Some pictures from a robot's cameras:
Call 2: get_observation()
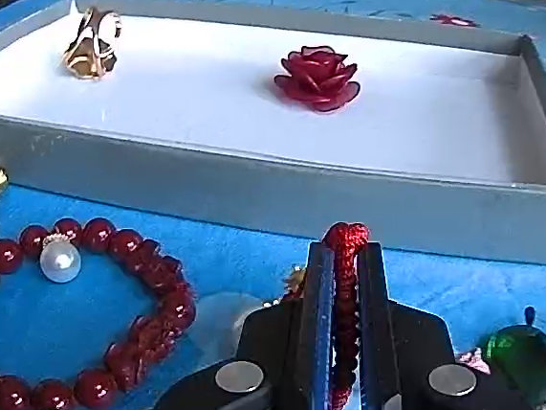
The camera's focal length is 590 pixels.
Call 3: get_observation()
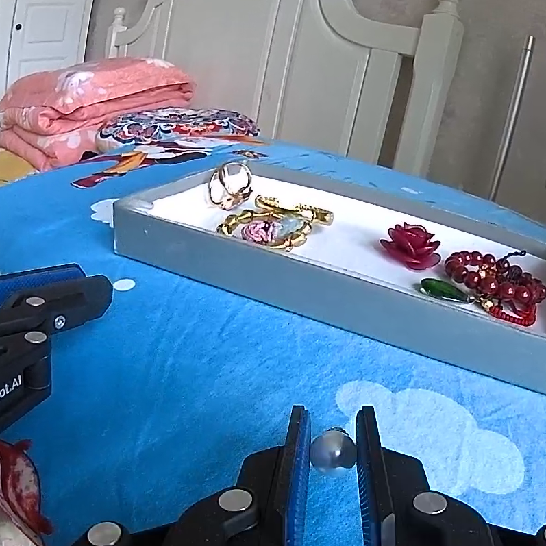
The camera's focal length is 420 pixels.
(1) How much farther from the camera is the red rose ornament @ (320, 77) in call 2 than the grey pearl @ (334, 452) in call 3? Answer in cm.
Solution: 17cm
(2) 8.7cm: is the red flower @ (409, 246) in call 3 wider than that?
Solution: no
